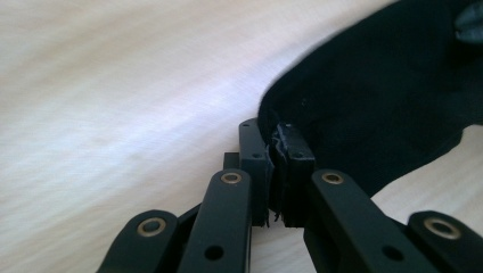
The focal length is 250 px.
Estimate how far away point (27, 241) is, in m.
0.096
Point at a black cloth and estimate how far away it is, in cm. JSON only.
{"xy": [379, 96], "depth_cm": 12.8}
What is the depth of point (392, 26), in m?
0.137
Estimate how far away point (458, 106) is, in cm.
13.7
